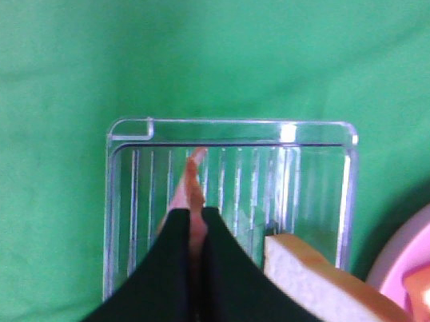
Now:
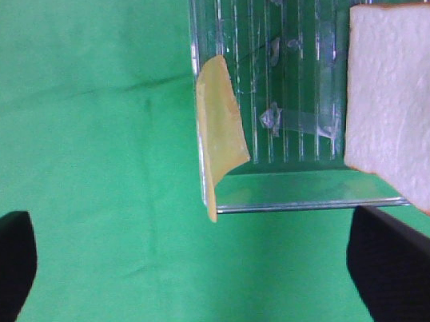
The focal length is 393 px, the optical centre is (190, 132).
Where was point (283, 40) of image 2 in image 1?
hidden
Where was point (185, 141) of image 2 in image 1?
out of view
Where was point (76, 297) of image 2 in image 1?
out of view
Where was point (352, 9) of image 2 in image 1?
[268, 238]
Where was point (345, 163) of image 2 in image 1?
out of view
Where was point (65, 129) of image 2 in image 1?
out of view
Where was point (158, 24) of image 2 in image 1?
[63, 243]
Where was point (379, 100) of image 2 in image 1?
out of view
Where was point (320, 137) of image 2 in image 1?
out of view
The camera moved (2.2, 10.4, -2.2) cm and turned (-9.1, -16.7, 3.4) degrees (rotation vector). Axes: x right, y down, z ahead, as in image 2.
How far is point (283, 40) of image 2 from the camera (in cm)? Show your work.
Match in image 1: hidden, so can't triangulate
Estimated depth ≈ 27.2 cm
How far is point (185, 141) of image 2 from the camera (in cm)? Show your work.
Match in image 1: out of view, so can't triangulate
Estimated depth ≈ 29.5 cm
